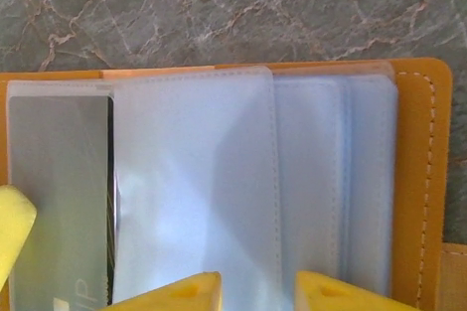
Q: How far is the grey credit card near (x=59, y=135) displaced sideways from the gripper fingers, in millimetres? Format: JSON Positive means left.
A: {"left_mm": 67}
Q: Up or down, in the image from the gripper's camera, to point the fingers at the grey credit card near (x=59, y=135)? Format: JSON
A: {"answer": "up"}
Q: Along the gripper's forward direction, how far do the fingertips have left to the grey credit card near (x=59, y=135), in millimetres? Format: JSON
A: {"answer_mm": 48}
